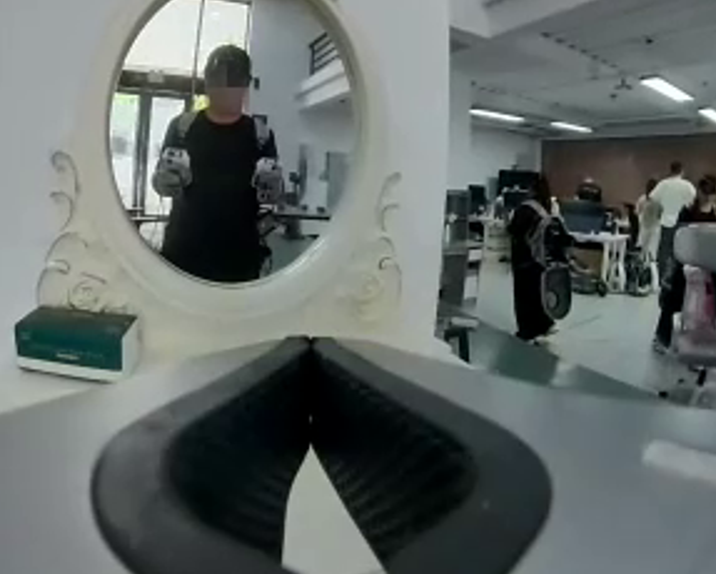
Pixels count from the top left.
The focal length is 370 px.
### Depth order question: does the spot at (482, 273) come after the spot at (6, 398) going away from the camera?
yes

### Depth reading at the spot at (200, 6)? (in cm)
45

### What's the depth of the spot at (472, 46) in this frame? (in cm)
281

### What's the range from the camera to the spot at (502, 355)? (in cm)
283

### Estimate how far from the lens the spot at (203, 178) is. (in cm)
56

### Does the gap between the lens and the spot at (490, 53) exceed 700 cm?
no

### In three-dimensional space, how far apart are the spot at (200, 6) and the spot at (6, 398)? (in cm)
66

